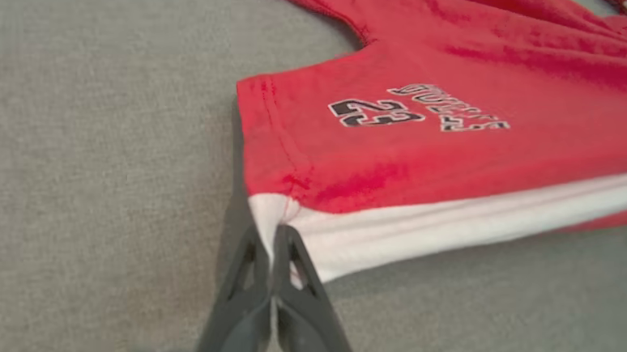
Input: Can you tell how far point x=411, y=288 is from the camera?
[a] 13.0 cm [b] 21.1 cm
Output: b
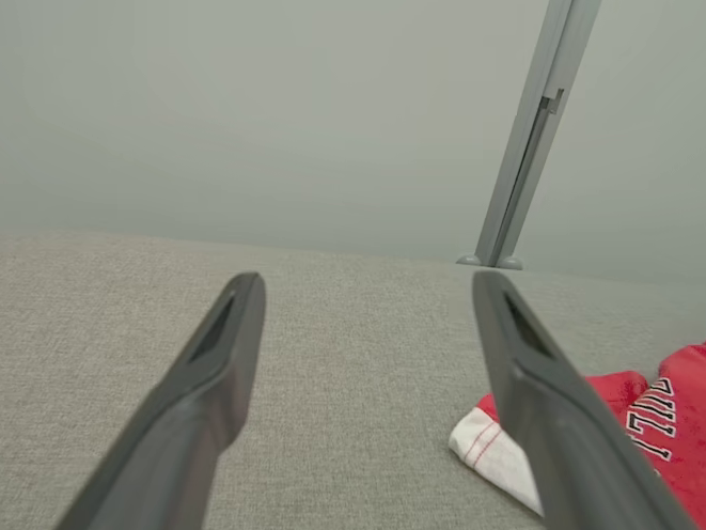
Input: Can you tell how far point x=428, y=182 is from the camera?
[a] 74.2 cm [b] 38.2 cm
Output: a
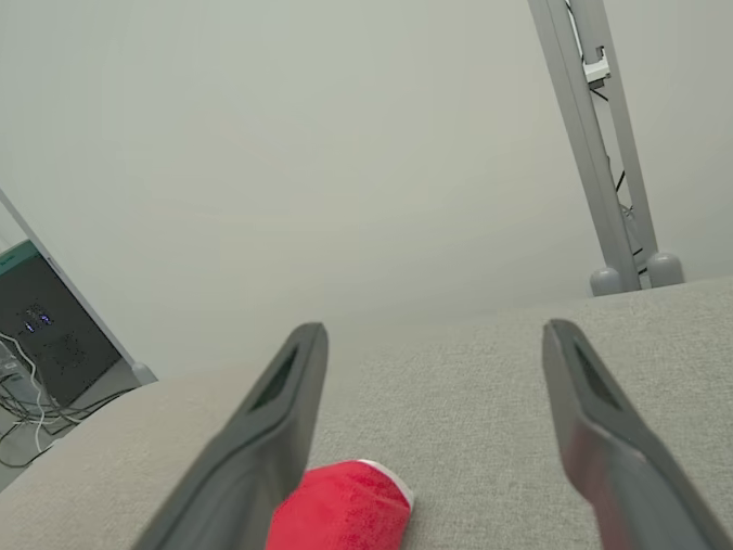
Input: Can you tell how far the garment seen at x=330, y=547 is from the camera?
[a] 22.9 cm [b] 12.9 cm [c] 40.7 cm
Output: a
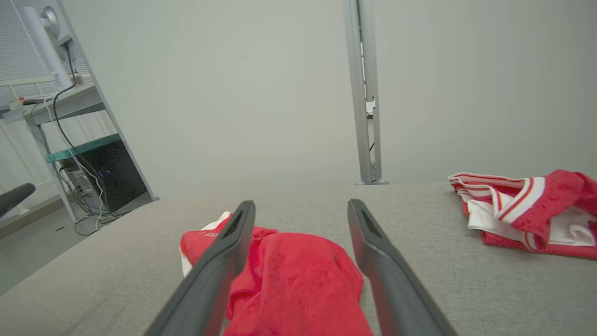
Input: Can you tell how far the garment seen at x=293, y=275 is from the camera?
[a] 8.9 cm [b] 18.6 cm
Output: b
